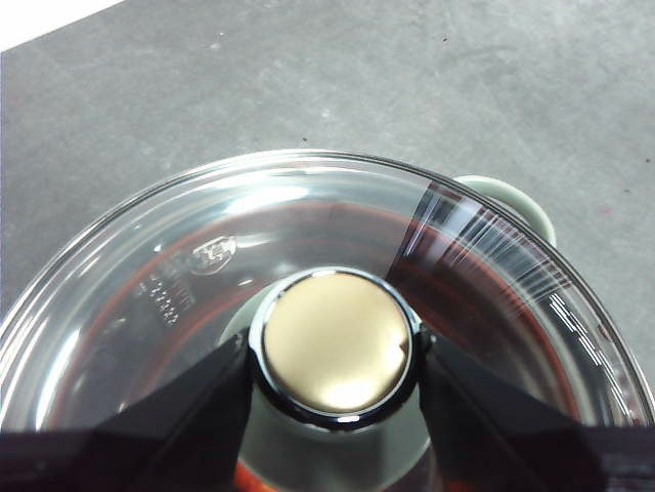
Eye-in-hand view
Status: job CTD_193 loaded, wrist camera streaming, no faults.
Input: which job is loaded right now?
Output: Job CTD_193 is loaded.
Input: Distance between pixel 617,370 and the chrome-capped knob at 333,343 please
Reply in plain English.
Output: Around 12.0 cm, point to point.
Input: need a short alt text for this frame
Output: Black gripper fingers on either side of a shiny knob on a transparent lid.
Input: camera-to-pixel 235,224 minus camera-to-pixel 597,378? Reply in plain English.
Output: The gap is 3.3 cm.
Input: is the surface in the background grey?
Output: Yes, the surface is grey.
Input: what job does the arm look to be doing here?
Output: Handling a clear pot lid
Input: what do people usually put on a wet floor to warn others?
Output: A caution sign
